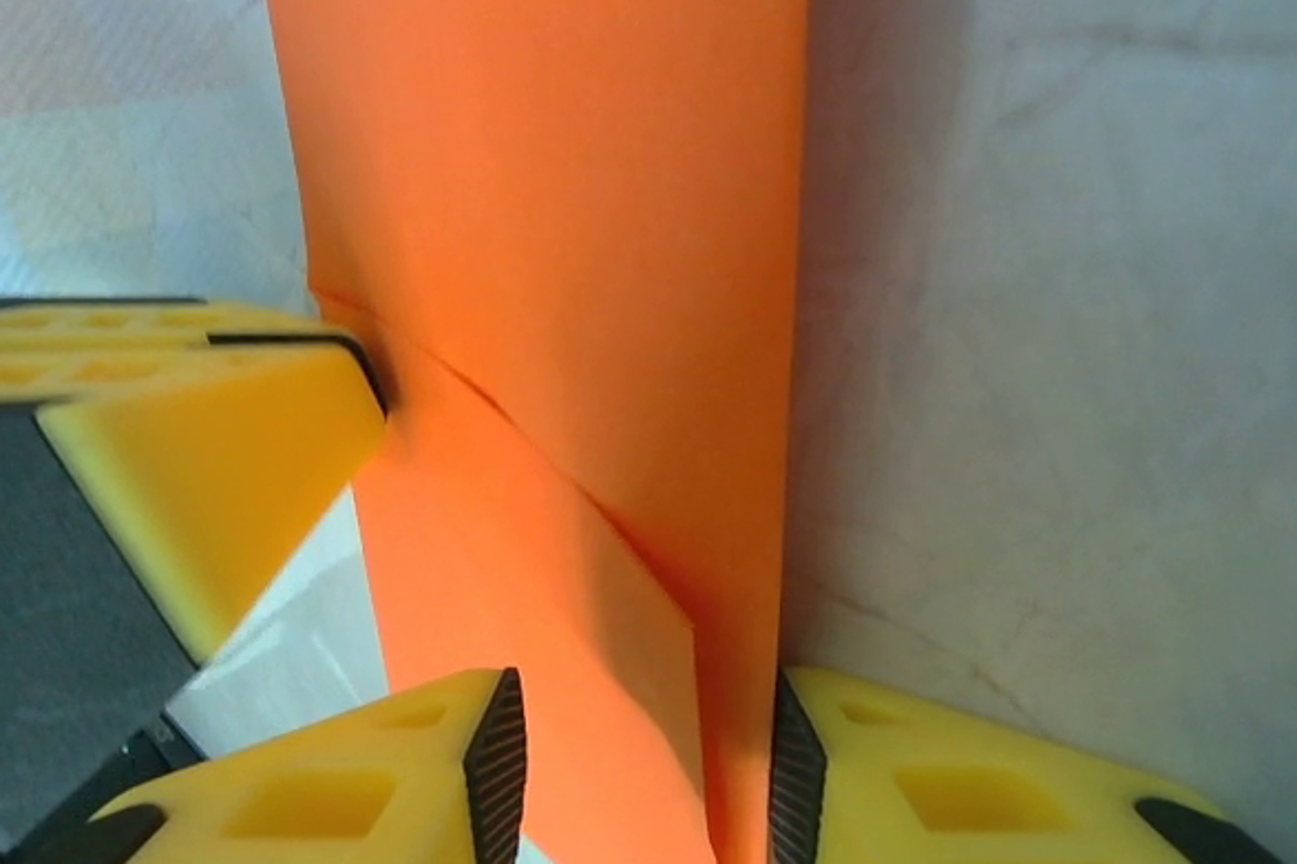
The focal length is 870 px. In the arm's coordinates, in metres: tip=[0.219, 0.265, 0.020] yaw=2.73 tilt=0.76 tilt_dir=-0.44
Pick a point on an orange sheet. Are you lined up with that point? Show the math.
Orange sheet: pixel (542, 47)
Where the gripper would land, going straight down: (685, 675)
Gap right in the picture ~ -0.019 m
Gap up in the picture ~ 0.066 m
Picture right, in the arm's axes = (cos(yaw), sin(yaw)) = (cos(2.73), sin(2.73)) = (-0.916, 0.400)
Picture up, in the arm's axes = (-sin(yaw), cos(yaw)) = (-0.400, -0.916)
Move = gap right * picture right + gap up * picture up = -0.019 * (-0.916, 0.400) + 0.066 * (-0.400, -0.916) = (-0.009, -0.068) m
Target = tip + move = (0.219, 0.265) + (-0.009, -0.068) = (0.210, 0.197) m
Length of the move = sqrt((-0.009)**2 + (-0.068)**2) = 0.069 m
Lined up (within 0.02 m)? 0.069 >= 0.02, so no
